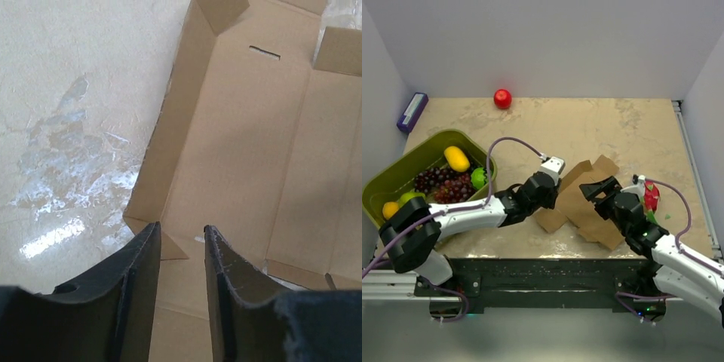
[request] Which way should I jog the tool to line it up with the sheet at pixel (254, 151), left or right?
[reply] right
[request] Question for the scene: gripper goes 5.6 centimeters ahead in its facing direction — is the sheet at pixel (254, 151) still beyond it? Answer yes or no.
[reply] yes
